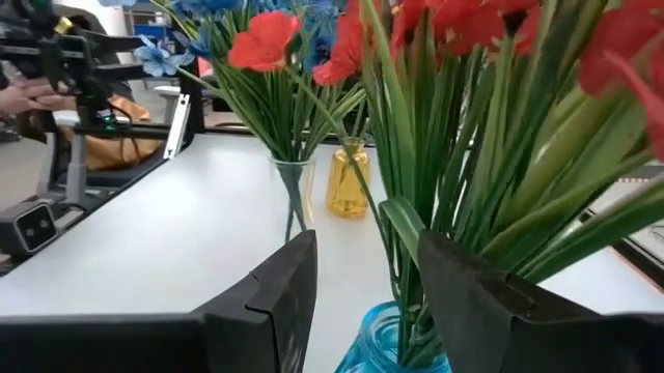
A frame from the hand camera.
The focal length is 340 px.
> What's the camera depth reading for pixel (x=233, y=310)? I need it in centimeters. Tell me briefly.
The camera is separated from pixel (x=233, y=310) by 5.8 centimeters.
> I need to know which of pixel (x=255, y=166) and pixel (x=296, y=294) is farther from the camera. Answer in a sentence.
Of pixel (x=255, y=166) and pixel (x=296, y=294), the one farther from the camera is pixel (x=255, y=166).
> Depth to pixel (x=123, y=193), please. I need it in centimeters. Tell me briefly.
The image puts pixel (x=123, y=193) at a depth of 51.9 centimeters.
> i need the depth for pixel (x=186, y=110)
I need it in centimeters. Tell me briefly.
The camera's distance to pixel (x=186, y=110) comes out to 72.9 centimeters.
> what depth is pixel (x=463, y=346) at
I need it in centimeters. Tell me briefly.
In camera coordinates, pixel (x=463, y=346) has a depth of 7.6 centimeters.
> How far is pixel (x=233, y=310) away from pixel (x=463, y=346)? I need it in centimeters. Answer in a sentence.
Measured in 3D, the distance from pixel (x=233, y=310) to pixel (x=463, y=346) is 5.2 centimeters.
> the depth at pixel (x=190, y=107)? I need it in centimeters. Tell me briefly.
Pixel (x=190, y=107) has a depth from the camera of 74.3 centimeters.
